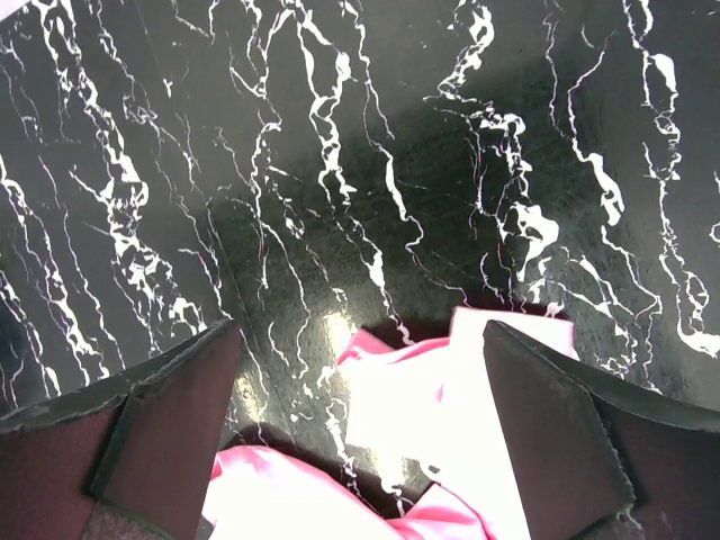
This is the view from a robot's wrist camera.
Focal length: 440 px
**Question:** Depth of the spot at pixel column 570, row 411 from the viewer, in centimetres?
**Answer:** 8.8 centimetres

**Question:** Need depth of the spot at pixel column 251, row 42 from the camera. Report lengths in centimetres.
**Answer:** 35.9 centimetres

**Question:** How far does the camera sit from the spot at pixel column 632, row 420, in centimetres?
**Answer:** 6.9 centimetres

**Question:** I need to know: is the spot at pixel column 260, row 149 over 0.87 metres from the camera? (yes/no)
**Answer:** no

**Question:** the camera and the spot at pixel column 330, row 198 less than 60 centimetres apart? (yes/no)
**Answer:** yes

